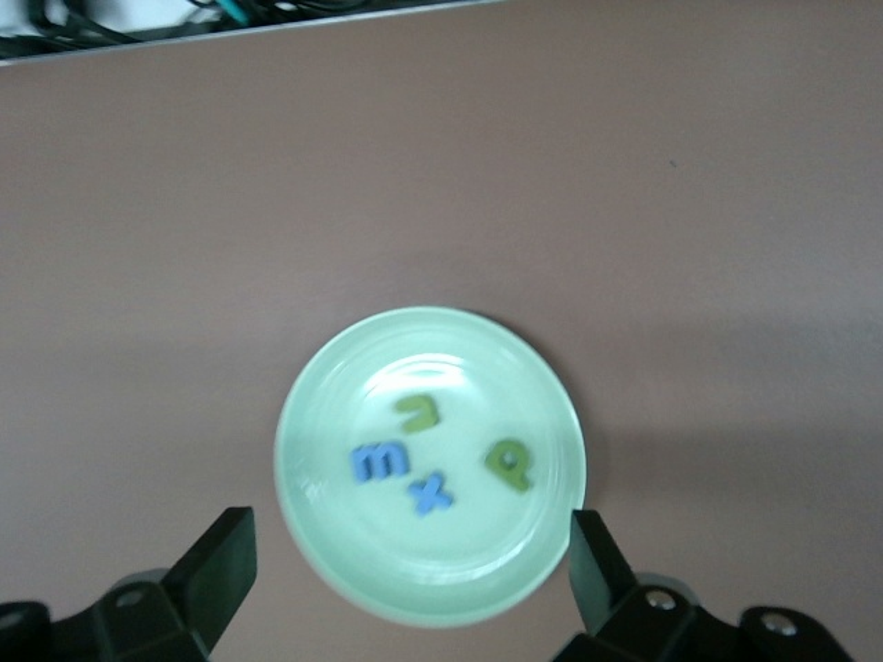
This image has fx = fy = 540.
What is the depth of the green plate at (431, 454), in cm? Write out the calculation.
Physical size: about 19.9 cm
Opposite edges: (430, 308), (430, 625)
Apparent size = 625 - 308 = 317 px
Distance from the camera = focal length * physical size / apparent size = 540 * 19.9 / 317 = 33.9 cm
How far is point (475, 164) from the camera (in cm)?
35.7
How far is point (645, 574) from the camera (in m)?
0.333
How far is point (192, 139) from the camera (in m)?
0.399
